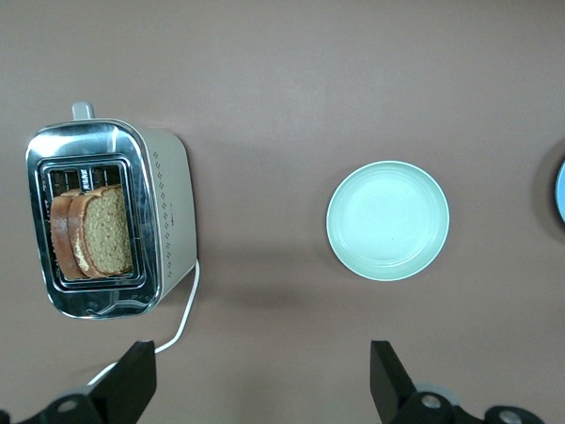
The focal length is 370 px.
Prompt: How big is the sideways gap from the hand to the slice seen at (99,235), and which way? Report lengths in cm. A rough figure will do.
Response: 21 cm left

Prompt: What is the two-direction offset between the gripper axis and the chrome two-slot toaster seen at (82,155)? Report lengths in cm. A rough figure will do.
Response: 23 cm left and 10 cm up

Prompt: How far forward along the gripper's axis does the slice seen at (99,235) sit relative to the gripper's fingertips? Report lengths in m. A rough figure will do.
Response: approximately 0.26 m

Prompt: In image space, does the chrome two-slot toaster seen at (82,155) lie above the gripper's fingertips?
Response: yes

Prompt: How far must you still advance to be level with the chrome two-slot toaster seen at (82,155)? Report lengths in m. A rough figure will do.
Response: approximately 0.28 m

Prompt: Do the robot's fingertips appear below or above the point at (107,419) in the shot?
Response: above

